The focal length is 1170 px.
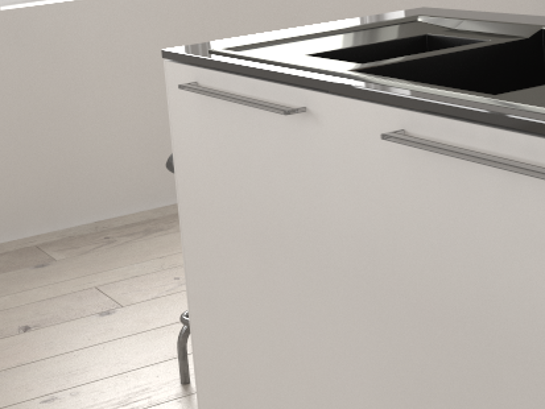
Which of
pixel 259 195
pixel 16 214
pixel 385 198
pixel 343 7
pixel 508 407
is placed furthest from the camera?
pixel 343 7

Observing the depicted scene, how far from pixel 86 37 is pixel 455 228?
2.86 m

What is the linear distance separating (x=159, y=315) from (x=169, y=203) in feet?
3.90

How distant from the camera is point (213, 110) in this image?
2.08 m

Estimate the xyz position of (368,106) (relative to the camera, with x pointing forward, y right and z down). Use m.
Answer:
(1.66, 0.14, -0.14)

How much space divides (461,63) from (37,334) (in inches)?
68.4

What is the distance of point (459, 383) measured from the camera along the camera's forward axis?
63.9 inches

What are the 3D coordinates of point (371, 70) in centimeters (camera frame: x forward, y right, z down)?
(188, 16, -22)

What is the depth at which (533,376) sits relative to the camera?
149cm

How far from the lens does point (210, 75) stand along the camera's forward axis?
2059 millimetres

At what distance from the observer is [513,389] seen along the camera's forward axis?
153cm

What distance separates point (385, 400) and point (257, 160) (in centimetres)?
44

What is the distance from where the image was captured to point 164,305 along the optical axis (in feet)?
11.3

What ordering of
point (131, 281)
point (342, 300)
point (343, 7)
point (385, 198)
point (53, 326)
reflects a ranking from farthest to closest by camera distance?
1. point (343, 7)
2. point (131, 281)
3. point (53, 326)
4. point (342, 300)
5. point (385, 198)

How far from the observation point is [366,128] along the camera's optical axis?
1677 mm

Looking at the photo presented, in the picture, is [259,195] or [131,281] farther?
[131,281]

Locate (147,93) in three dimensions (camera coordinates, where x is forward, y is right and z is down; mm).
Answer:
(4361, -470, -416)

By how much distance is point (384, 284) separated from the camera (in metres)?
1.73

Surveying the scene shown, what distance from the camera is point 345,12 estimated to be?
4.75 m

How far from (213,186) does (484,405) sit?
731 millimetres

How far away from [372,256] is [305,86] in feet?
0.90

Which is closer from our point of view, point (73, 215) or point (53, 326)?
point (53, 326)

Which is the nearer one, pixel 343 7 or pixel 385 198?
pixel 385 198
